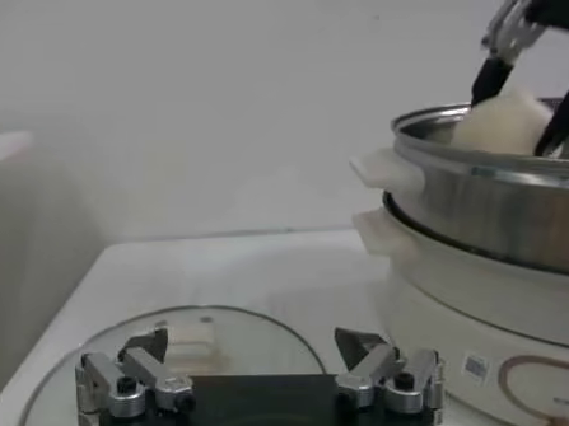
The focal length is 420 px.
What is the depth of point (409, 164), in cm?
33.1
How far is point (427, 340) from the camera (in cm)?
36.2
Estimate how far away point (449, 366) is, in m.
0.344
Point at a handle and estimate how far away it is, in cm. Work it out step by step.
Pixel: (386, 173)
Opposite edges: (354, 171), (421, 171)
Span in pixels = 421 - 354 = 67 px
Actual span: about 5.4 cm
Distance = focal length * actual span / span in pixels = 420 * 5.4 / 67 = 33.9 cm
